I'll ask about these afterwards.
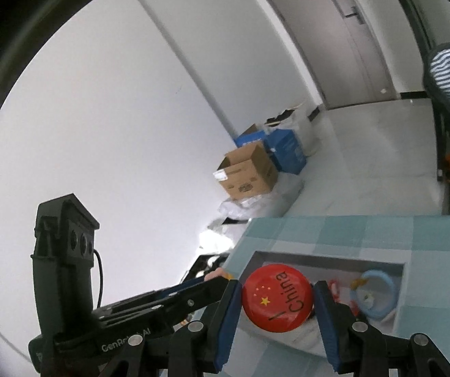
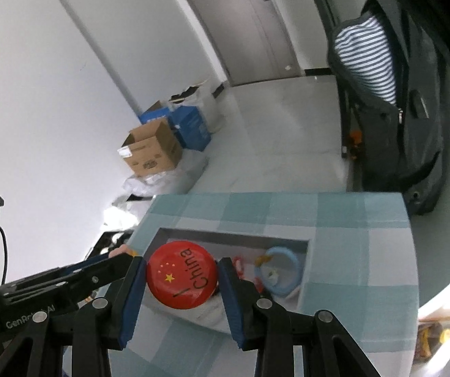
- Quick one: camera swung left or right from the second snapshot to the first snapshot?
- left
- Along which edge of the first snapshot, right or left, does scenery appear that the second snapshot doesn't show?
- left
